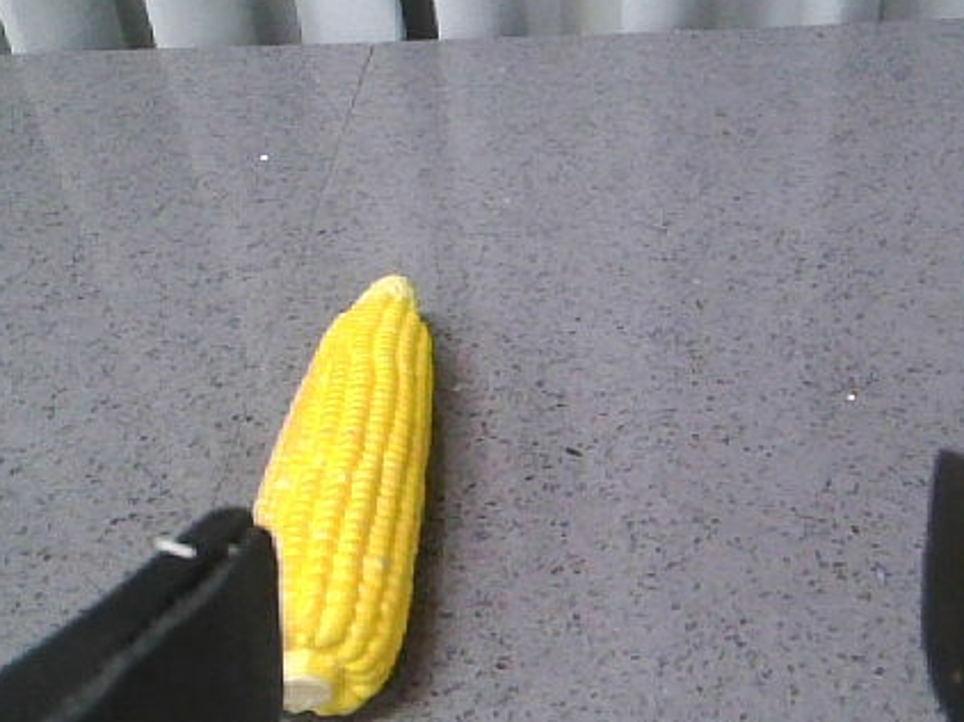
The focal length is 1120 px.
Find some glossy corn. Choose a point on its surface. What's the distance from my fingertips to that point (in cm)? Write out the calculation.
Where the fingertips would meet: at (615, 581), depth ≈ 11.7 cm
Glossy corn: at (343, 492), depth ≈ 32.8 cm
Forward = object depth - fingertip depth = 32.8 - 11.7 = 21.1 cm
Right of the fingertips ≈ -7.4 cm
Down from the fingertips ≈ 3.2 cm
Straight-line distance = sqrt(forward^2 + right^2 + down^2) = sqrt(21.1^2 + (-7.4)^2 + 3.2^2) = 22.6 cm
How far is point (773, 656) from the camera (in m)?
0.33
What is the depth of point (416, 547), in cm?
34.6
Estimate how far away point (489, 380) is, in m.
0.44
